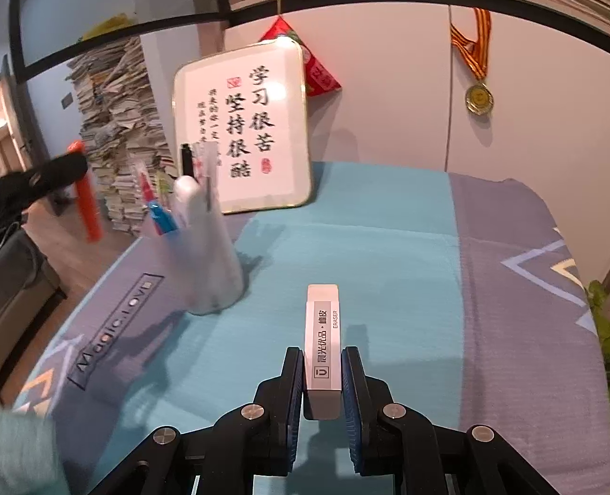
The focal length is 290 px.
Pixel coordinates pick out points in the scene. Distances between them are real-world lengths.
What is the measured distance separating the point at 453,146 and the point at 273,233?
0.452 metres

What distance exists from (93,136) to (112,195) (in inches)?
14.61

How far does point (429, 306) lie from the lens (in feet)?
0.754

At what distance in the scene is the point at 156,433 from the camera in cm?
6.1

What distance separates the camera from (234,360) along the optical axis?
0.708ft

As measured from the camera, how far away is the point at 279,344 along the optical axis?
22.3cm

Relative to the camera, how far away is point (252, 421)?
0.229ft

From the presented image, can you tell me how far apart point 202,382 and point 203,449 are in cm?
15.6

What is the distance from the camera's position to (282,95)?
1.140 feet

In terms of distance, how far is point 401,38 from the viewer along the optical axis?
445mm

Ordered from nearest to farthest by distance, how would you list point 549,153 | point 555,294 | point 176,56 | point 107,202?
point 555,294, point 549,153, point 176,56, point 107,202

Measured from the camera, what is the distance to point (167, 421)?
0.173m

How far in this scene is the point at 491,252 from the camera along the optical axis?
26.8 centimetres

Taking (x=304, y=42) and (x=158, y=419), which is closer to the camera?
(x=158, y=419)

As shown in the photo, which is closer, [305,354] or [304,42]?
[305,354]

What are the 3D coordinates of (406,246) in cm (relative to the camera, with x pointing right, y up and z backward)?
(10.6, 0.2, -29.5)

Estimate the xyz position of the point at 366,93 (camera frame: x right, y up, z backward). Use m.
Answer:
(0.124, 0.335, -0.555)

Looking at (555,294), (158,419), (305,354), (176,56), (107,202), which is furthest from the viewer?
(107,202)

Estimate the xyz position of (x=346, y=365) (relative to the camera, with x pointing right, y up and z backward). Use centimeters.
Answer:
(1.6, -4.6, -10.6)

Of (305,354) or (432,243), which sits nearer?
(305,354)

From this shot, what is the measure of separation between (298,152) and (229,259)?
0.184m

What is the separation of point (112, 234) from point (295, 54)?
1.714 meters

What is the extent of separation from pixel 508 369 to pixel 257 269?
253 mm
